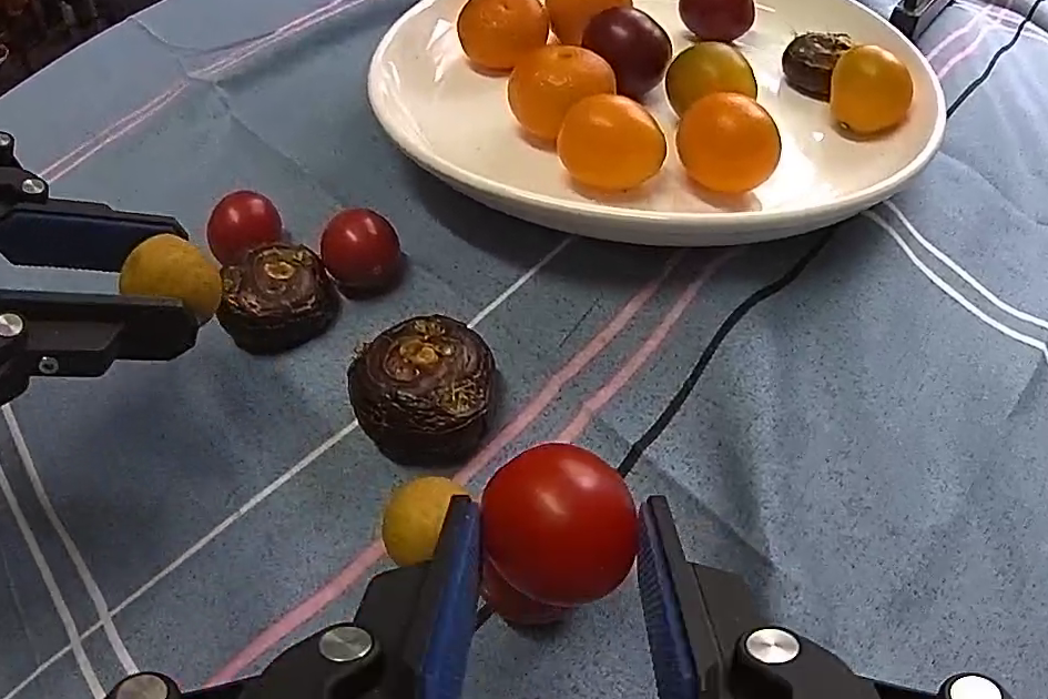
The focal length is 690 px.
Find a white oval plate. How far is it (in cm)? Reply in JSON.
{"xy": [443, 111], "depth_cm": 29.0}
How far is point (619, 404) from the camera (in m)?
0.203
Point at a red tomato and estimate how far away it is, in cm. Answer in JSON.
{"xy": [559, 517], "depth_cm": 11.6}
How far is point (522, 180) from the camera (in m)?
0.257
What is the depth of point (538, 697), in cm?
14.9
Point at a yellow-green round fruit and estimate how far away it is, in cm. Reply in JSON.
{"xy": [165, 266], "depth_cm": 14.8}
